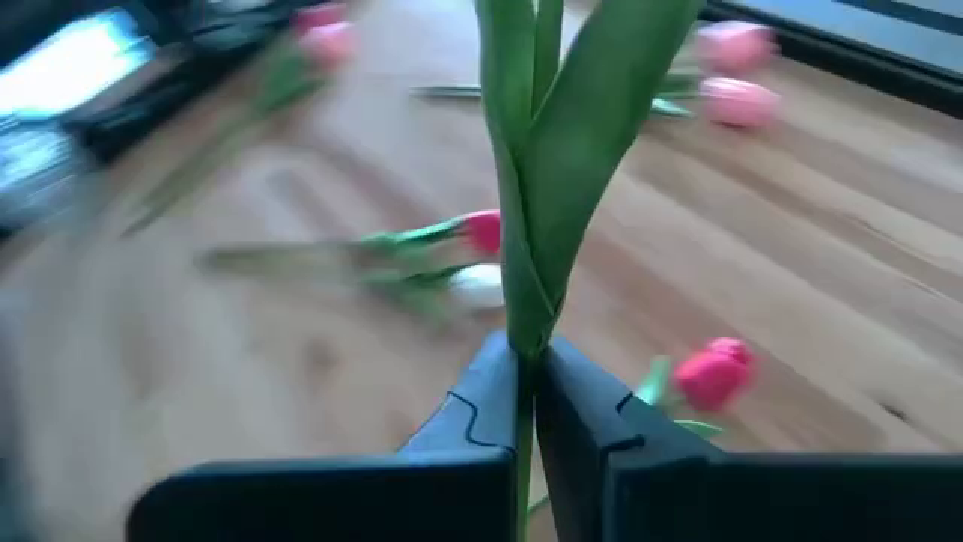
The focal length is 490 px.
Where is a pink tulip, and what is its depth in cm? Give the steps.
Position in the image: (713, 375)
Opposite edges: (686, 398), (748, 351)
Apparent span = sqrt((748 - 686)^2 + (398 - 351)^2) = 78 px
True span ≈ 4.6 cm
Depth = focal length * true span / apparent span = 490 * 4.6 / 78 = 28.9 cm
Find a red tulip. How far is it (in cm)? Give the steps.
Position in the image: (483, 223)
Opposite edges: (481, 211), (481, 252)
Apparent span = 252 - 211 = 41 px
True span ≈ 3.3 cm
Depth = focal length * true span / apparent span = 490 * 3.3 / 41 = 39.4 cm
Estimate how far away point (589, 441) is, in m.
0.065
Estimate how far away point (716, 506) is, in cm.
3.8
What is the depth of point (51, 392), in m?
0.452
